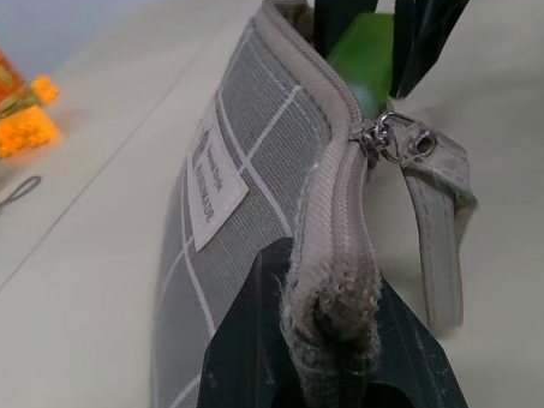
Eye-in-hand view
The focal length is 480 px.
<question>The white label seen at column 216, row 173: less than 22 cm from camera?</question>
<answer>yes</answer>
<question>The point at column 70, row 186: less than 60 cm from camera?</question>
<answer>yes</answer>
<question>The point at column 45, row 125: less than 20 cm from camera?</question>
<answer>no</answer>
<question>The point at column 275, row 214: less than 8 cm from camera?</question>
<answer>no</answer>
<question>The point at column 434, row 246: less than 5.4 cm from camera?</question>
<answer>no</answer>
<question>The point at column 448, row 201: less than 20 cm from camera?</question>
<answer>yes</answer>
